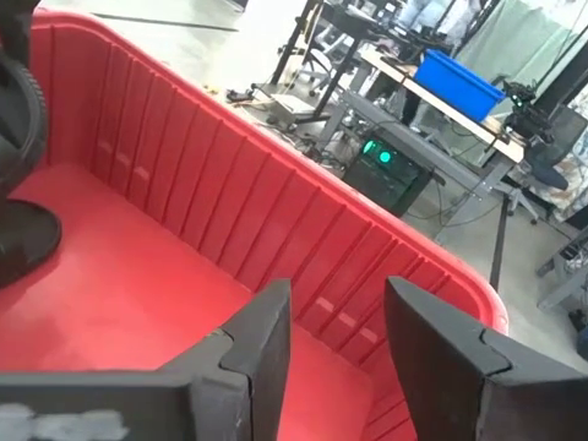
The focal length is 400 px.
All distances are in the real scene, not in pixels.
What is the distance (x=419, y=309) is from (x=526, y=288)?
3.40 metres

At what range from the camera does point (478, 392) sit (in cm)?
5.9

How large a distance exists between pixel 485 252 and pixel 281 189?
3061mm

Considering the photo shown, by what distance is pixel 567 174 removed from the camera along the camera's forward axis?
4.26 m

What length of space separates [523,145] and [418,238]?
8.608 ft

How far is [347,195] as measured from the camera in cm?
42.8

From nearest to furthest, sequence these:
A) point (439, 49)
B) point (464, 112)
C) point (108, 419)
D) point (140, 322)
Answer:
point (108, 419) → point (140, 322) → point (464, 112) → point (439, 49)

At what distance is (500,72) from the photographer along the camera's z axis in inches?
119.35

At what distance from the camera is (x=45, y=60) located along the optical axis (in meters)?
0.43

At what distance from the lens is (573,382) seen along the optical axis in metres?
0.04

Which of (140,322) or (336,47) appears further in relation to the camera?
(336,47)

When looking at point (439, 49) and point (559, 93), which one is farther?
point (559, 93)

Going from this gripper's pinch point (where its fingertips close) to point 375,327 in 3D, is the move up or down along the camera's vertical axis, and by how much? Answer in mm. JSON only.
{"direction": "down", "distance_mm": 110}

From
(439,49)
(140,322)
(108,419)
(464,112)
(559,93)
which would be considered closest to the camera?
(108,419)

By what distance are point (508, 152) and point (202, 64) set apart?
8.044 ft

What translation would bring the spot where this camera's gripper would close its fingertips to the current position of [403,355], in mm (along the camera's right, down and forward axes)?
(12, 12, -19)

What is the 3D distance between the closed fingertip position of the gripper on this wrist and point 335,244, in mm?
349

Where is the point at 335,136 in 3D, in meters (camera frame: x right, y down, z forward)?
(0.328, -0.670, 3.170)

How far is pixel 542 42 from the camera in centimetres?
303.8

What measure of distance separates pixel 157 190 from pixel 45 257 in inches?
6.12

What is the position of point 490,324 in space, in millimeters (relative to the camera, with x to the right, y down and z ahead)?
(181, 95, 360)

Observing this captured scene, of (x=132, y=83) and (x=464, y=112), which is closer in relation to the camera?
(x=132, y=83)

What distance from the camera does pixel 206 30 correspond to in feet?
13.17

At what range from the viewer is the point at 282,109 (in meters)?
3.09

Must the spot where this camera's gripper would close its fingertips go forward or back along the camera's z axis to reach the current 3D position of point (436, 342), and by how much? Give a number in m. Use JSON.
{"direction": "back", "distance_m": 0.036}

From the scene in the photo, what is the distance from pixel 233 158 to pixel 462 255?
109.77 inches

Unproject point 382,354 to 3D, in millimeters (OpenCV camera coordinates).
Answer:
(109, 165, 485)
